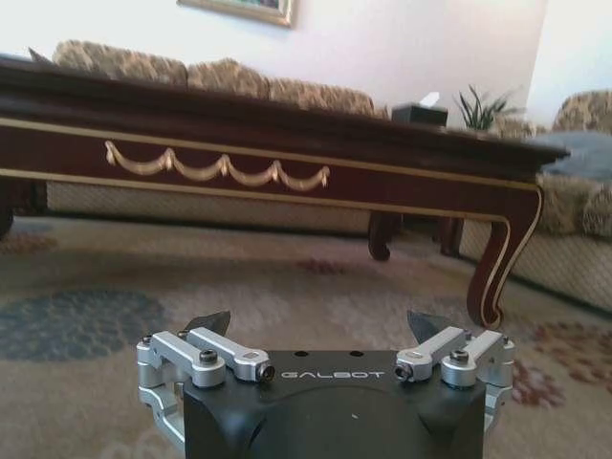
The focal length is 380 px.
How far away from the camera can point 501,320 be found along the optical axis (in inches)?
41.38

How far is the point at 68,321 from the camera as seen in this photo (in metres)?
0.80

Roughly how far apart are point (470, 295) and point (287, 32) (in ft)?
7.83

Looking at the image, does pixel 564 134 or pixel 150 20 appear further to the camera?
pixel 150 20

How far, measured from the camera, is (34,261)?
1147mm

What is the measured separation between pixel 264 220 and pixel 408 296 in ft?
3.23

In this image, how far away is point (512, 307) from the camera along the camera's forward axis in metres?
1.24

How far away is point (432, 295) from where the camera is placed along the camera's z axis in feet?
4.16

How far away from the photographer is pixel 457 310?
45.39 inches

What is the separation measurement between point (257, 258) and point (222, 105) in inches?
33.15

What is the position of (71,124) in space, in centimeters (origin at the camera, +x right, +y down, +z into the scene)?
(-42.9, -20.0, 69.2)

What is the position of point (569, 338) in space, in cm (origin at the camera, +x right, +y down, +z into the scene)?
(75.0, 29.8, 103.8)

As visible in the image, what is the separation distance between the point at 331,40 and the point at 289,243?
1.79 metres

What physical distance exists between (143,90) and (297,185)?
352mm

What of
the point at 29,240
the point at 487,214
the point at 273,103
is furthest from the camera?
the point at 29,240

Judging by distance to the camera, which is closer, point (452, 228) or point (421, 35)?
point (452, 228)

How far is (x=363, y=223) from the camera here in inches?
84.04

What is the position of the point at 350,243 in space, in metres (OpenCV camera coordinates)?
(0.260, 0.061, 2.003)

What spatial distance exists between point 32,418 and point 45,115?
0.51m

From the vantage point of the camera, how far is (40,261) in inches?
45.38

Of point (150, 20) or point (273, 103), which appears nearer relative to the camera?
point (273, 103)

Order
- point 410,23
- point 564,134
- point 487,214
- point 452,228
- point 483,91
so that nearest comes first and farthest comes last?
point 487,214, point 564,134, point 452,228, point 410,23, point 483,91

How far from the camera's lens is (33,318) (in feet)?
2.60
